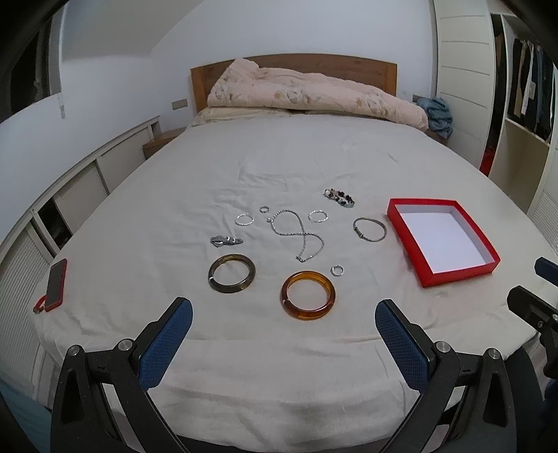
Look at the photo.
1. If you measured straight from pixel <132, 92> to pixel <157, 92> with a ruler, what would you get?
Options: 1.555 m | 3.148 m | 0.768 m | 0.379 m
0.379 m
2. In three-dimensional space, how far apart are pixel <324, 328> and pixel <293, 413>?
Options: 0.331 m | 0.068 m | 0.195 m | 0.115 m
0.115 m
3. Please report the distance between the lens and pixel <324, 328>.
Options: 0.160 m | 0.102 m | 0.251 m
0.251 m
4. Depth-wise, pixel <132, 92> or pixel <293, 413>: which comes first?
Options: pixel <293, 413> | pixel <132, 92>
pixel <293, 413>
